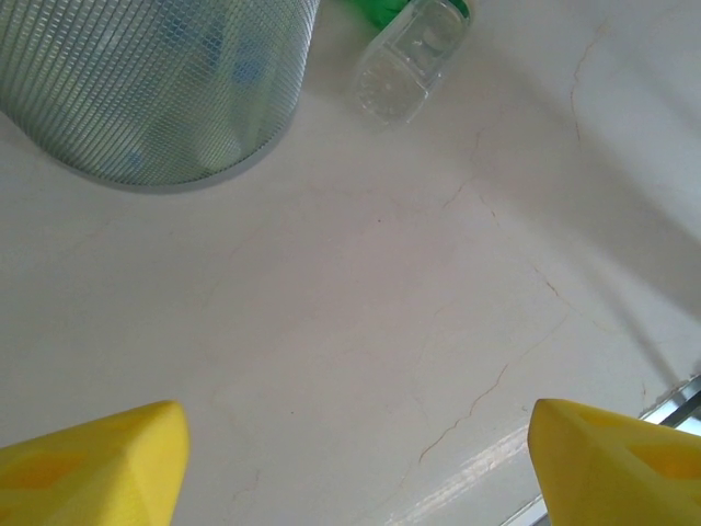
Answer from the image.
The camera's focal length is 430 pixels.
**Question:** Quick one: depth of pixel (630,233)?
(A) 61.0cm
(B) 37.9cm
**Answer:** B

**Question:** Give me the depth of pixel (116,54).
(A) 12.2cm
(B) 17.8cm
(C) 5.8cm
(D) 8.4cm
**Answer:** B

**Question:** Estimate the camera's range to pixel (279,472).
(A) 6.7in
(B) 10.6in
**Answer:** B

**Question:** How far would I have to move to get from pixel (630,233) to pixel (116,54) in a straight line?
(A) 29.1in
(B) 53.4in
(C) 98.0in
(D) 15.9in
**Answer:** D

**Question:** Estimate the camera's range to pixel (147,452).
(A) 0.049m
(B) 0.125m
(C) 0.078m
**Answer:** C

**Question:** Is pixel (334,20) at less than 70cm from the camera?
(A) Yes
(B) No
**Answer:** A

